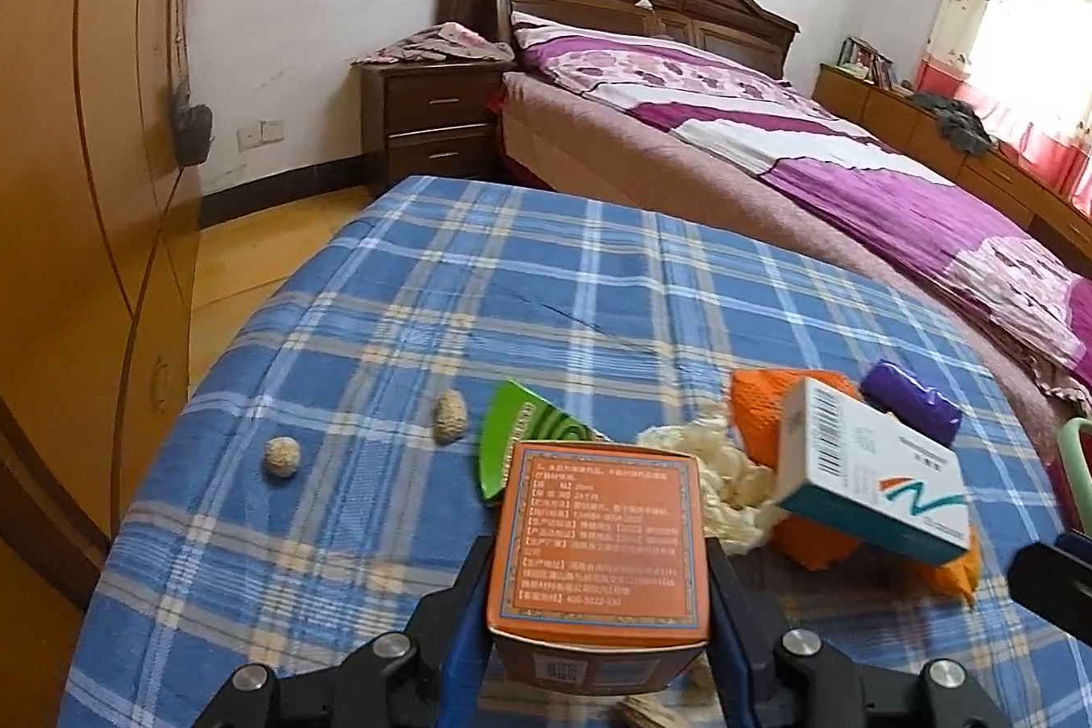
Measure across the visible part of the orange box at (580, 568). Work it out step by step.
Real size ≈ 4.4 cm
Edges: (492, 567), (706, 570)
Apparent size = √((706 − 492)² + (570 − 567)²) = 214 px
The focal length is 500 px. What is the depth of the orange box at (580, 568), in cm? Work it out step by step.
Depth = focal length × real size ÷ apparent size = 500 × 4.4 ÷ 214 = 10.3 cm
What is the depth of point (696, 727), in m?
0.146
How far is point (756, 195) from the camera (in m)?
0.890
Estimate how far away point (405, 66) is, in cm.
116.1
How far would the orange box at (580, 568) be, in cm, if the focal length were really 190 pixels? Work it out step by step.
Depth = focal length × real size ÷ apparent size = 190 × 4.4 ÷ 214 = 3.9 cm
